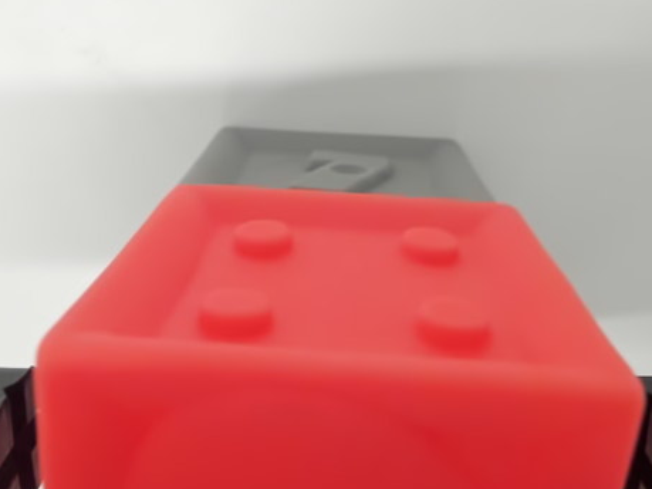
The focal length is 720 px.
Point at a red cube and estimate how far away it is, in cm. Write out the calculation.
Pixel: (300, 366)
Opposite edges: (39, 363), (624, 363)
Apparent size = 624 - 39 = 585 px
Physical size ≈ 5.3 cm
Depth = focal length · physical size / apparent size = 720 · 5.3 / 585 = 6.5 cm
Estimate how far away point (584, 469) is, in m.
0.068
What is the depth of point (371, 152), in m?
0.160
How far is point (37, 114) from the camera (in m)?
0.170
